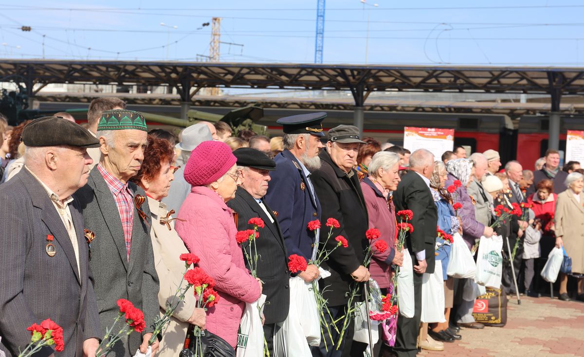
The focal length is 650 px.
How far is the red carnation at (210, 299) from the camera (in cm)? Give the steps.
Endpoints: (211, 288), (211, 307)
Real size ≈ 10.0 cm
Apparent size = 307 − 288 = 19 px
Depth = focal length × real size / apparent size = 650 × 10.0 / 19 = 342.1 cm
